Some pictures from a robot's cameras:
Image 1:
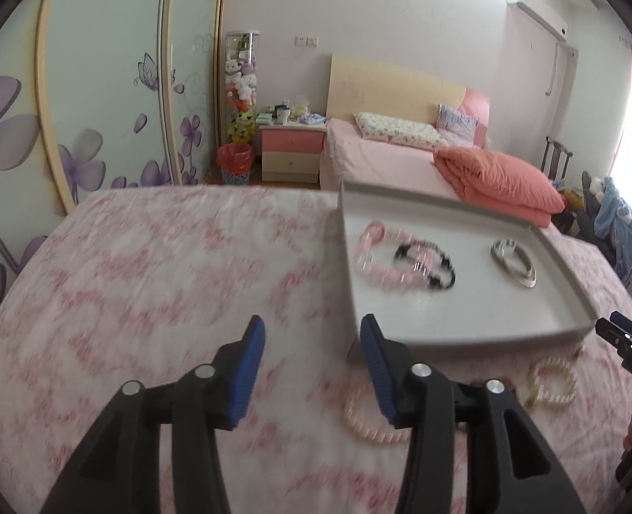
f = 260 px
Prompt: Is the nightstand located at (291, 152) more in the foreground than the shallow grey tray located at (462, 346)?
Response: no

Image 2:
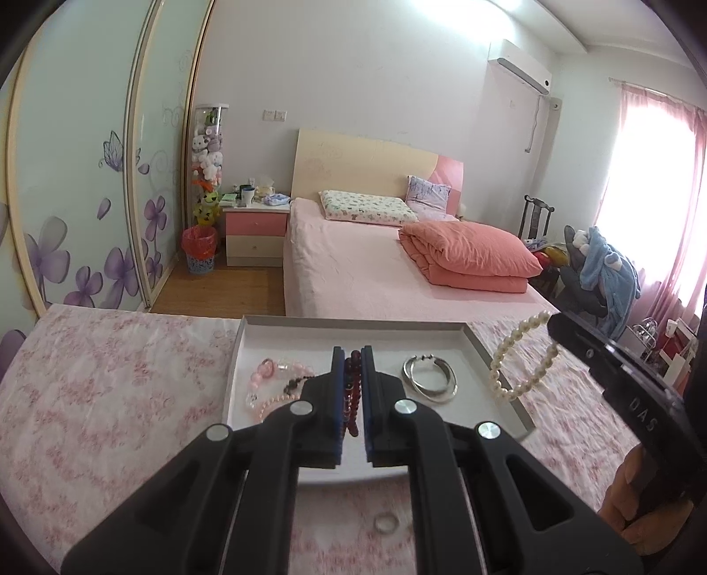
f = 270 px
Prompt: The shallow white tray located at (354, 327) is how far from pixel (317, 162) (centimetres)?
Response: roughly 187.3 centimetres

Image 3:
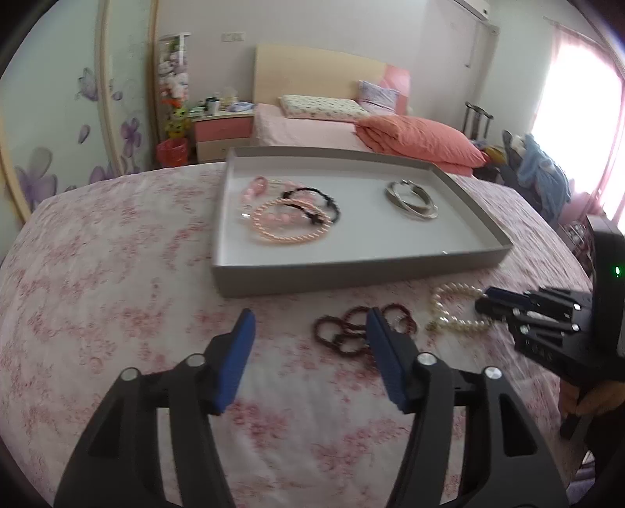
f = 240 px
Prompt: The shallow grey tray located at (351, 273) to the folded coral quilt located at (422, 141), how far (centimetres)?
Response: approx 119.1 centimetres

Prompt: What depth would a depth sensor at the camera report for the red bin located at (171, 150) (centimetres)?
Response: The depth is 142.1 centimetres.

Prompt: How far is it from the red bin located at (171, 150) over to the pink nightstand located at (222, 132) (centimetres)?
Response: They're about 41.2 centimetres apart.

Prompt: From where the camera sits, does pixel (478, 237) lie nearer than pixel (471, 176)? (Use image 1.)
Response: yes

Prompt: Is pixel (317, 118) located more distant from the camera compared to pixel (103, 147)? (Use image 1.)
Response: yes

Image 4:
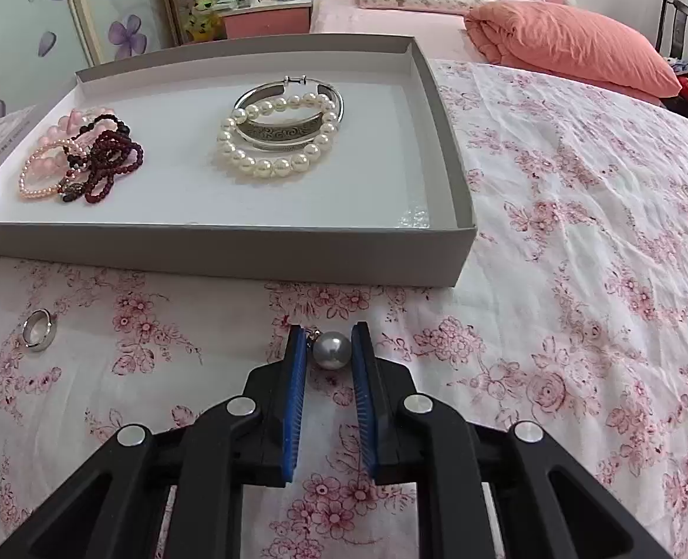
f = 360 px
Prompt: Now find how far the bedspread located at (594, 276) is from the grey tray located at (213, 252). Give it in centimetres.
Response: About 17.3 centimetres apart.

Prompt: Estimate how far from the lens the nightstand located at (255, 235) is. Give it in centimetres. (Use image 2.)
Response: The depth is 180.5 centimetres.

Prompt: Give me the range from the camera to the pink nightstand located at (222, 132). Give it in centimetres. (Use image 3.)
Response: Around 157.0 centimetres.

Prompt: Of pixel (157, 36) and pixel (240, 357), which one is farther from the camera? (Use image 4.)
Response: Pixel (157, 36) is the farther one.

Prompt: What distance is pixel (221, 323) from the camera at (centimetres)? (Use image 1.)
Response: Approximately 17.9 centimetres.

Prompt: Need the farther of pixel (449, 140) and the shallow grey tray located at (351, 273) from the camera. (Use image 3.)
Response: Pixel (449, 140) is further.

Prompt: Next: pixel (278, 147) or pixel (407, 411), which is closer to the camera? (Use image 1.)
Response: Pixel (407, 411).

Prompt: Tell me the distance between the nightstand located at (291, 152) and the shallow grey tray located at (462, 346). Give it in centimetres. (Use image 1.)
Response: It's about 184.3 centimetres.

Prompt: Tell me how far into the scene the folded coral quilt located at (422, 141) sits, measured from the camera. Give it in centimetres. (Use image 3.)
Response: The depth is 104.7 centimetres.

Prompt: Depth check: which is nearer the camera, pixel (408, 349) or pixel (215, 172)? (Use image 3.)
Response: Pixel (408, 349).

